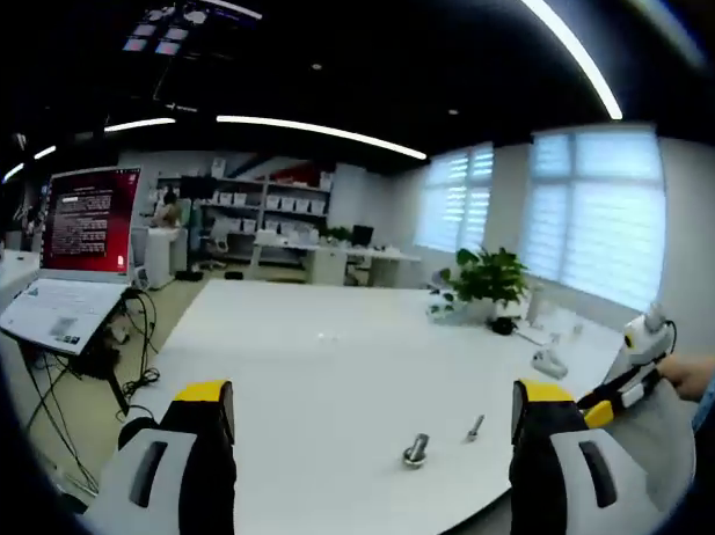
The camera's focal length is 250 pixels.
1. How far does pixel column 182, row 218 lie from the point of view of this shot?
It's about 3320 millimeters away.
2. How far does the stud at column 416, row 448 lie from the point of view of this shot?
It's about 288 millimeters away.
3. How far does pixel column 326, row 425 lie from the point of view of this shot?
It's about 361 millimeters away.
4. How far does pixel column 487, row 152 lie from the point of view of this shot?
It's about 3140 millimeters away.
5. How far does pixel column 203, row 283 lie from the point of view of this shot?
It's about 3315 millimeters away.
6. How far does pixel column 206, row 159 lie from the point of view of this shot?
It's about 4797 millimeters away.
